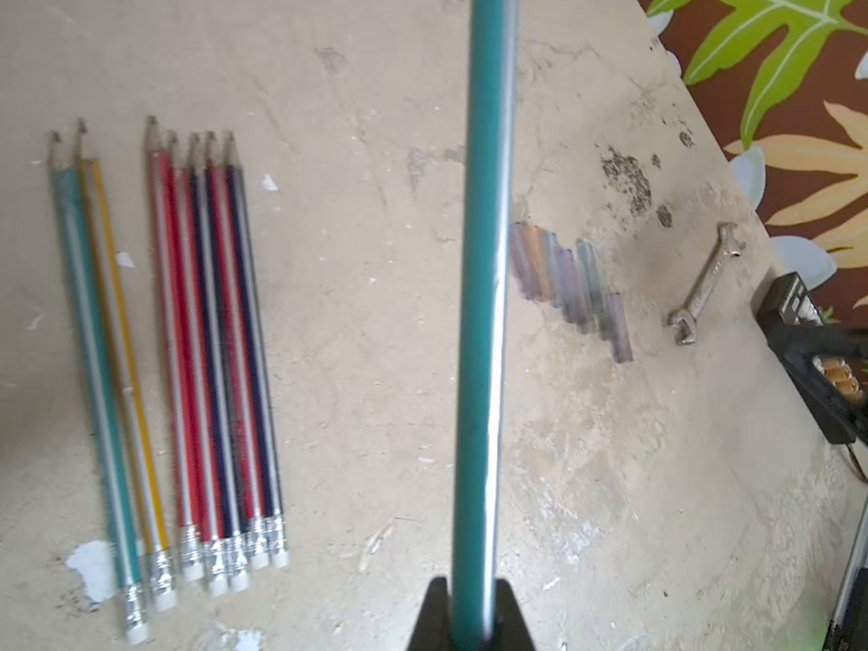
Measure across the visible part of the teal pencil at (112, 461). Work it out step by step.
Real size ≈ 18.9 cm
Endpoints: (59, 137), (142, 641)
Apparent size = sqrt((142 - 59)^2 + (641 - 137)^2) = 511 px
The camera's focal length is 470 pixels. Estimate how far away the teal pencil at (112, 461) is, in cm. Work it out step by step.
Distance from the camera = focal length * real size / apparent size = 470 * 18.9 / 511 = 17.4 cm
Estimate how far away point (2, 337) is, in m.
0.17
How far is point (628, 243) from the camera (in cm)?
36.3
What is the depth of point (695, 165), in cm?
43.5
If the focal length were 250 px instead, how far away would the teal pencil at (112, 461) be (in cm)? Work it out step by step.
Distance from the camera = focal length * real size / apparent size = 250 * 18.9 / 511 = 9.2 cm
